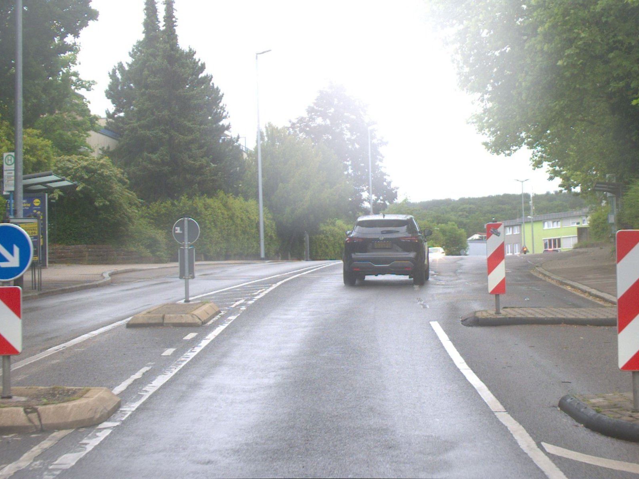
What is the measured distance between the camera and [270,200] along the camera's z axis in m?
79.9

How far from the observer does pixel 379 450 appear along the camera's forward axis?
9067mm

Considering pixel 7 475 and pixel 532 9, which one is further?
pixel 532 9

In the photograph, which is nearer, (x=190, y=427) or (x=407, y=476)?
(x=407, y=476)

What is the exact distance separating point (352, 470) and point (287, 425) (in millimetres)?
1767

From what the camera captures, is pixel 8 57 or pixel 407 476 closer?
pixel 407 476

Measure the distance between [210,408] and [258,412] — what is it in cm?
44

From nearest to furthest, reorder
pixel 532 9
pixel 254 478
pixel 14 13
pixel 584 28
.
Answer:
pixel 254 478
pixel 14 13
pixel 584 28
pixel 532 9

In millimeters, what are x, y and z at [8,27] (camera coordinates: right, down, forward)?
(-7819, -5296, 34399)

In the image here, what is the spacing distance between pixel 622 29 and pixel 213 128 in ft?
94.6

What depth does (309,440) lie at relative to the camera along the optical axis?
9.44 meters

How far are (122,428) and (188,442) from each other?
1.76 ft

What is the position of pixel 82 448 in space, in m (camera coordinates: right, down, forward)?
(-1.74, 1.52, 10.02)

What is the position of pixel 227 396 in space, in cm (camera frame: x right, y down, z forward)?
(-78, 133, 1165)

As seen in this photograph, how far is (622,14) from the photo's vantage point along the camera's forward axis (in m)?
34.8

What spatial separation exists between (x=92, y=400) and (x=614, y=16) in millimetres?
32869

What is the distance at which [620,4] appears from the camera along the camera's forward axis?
3421cm

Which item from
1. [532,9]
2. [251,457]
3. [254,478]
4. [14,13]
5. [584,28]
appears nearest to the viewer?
[254,478]

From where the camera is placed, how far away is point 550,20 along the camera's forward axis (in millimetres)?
36260

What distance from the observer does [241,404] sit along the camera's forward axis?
1058 cm

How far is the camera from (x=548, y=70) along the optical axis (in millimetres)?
38769

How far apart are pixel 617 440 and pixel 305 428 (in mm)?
2231

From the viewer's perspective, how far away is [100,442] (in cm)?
1000
